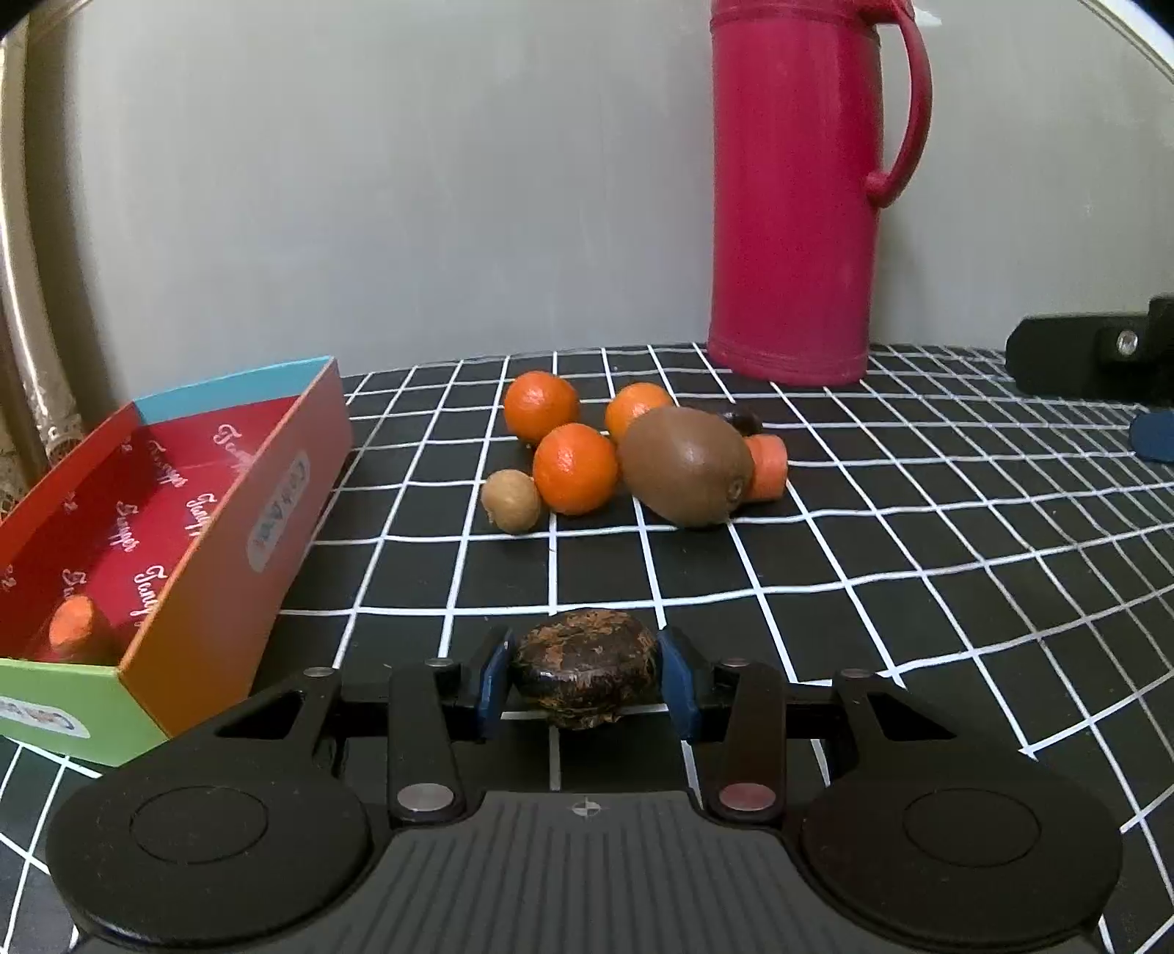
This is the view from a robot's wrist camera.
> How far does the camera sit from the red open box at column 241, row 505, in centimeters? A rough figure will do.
17
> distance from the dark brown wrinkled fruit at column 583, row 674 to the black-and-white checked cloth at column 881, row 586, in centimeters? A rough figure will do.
14
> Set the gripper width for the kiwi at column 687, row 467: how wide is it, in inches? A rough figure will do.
2
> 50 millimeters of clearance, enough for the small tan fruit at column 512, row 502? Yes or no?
yes
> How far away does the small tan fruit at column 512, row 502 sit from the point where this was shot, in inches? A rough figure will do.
9
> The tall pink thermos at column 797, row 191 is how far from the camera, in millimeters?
303
